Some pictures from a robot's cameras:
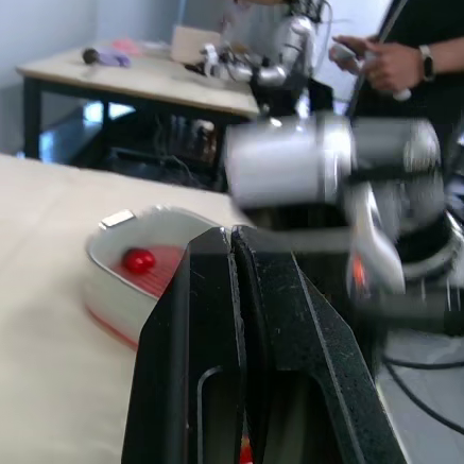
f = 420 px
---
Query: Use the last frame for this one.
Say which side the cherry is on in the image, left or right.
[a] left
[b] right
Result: a
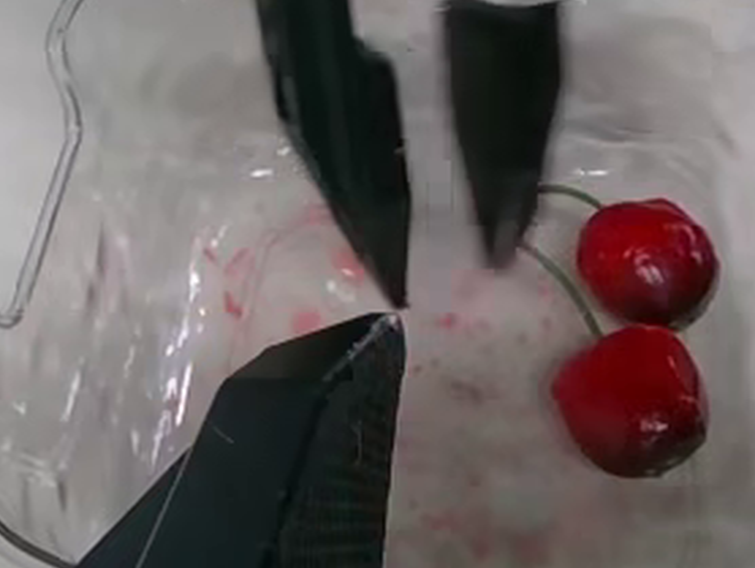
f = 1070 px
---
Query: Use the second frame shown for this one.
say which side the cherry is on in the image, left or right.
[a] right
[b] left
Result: a
